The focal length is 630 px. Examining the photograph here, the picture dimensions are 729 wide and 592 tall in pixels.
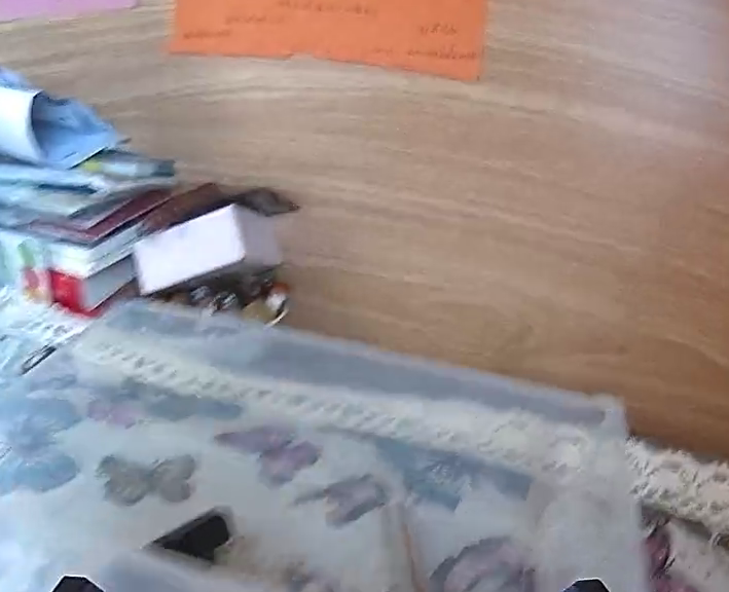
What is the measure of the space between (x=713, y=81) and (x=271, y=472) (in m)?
0.34

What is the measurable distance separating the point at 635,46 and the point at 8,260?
0.40 meters

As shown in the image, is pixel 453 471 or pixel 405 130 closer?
pixel 453 471

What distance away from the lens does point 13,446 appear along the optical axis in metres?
0.30

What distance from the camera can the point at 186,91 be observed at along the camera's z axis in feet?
1.36

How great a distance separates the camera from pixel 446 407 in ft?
1.17

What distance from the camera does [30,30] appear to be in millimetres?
422

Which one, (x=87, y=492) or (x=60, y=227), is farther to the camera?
(x=60, y=227)

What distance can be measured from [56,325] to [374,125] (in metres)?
0.23

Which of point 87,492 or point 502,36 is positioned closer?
point 87,492

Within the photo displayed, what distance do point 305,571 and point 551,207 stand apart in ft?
0.84

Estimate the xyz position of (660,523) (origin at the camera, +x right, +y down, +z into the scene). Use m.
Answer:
(0.164, 0.116, 0.303)

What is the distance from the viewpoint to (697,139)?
336 millimetres

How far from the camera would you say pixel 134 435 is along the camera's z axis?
32.8 cm

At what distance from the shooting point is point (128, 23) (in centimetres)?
40.5

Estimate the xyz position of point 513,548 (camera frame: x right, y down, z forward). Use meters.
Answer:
(0.073, 0.118, 0.281)

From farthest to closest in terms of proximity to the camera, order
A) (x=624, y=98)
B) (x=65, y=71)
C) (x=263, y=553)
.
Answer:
1. (x=65, y=71)
2. (x=624, y=98)
3. (x=263, y=553)

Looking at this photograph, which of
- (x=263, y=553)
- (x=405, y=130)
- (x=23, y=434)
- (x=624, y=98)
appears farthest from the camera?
(x=405, y=130)

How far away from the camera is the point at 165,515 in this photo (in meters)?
0.27

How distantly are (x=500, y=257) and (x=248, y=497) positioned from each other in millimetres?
215

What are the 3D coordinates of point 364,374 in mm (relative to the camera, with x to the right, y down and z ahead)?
(0, 40, 323)

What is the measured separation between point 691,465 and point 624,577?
0.18 m

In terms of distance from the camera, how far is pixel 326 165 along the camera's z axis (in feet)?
1.34
